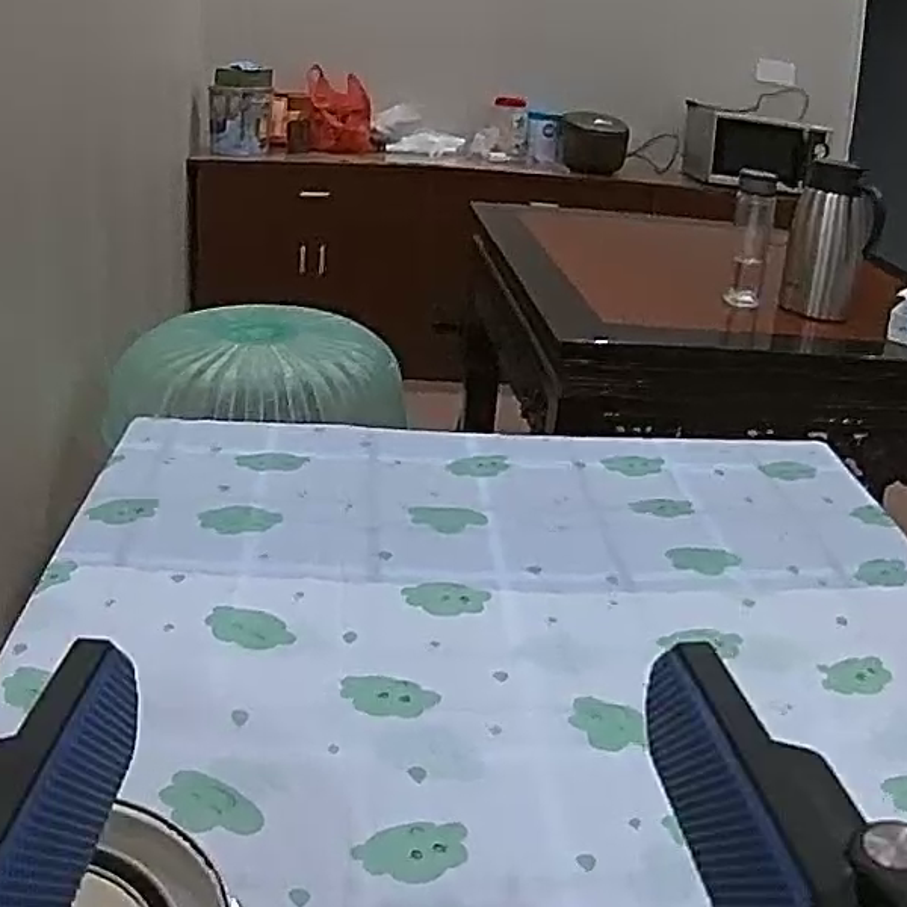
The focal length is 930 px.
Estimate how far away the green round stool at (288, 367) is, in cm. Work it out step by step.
Real size ≈ 53.5 cm
Edge pixels: (109, 379), (397, 361)
Size in the image = √((397 − 109)² + (379 − 361)²) = 289 px
Distance = focal length × real size ÷ size in the image = 930 × 53.5 ÷ 289 = 172.2 cm
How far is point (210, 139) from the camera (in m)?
3.024
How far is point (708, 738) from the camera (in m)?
0.098
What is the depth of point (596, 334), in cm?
128.9
